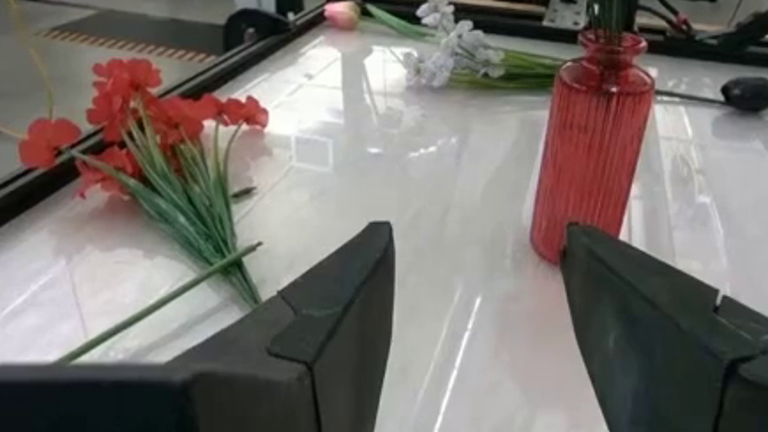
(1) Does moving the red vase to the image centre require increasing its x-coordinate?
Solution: no
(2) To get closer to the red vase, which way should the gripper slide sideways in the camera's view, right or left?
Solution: right
